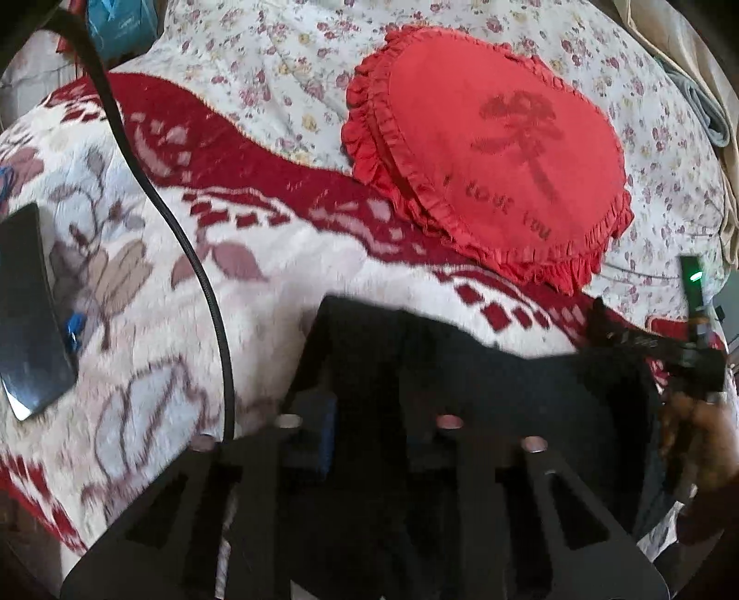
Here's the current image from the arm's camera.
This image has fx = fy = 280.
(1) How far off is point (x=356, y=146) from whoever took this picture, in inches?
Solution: I'd estimate 11.7 inches.
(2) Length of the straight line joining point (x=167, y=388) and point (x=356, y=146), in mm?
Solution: Best guess: 305 millimetres.
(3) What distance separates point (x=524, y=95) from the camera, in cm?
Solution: About 21.5 centimetres from the camera.
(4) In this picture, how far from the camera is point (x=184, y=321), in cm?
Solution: The depth is 15.0 centimetres.
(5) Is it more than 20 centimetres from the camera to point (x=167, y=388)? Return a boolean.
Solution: false
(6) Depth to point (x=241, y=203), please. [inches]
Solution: Estimated at 9.4 inches.
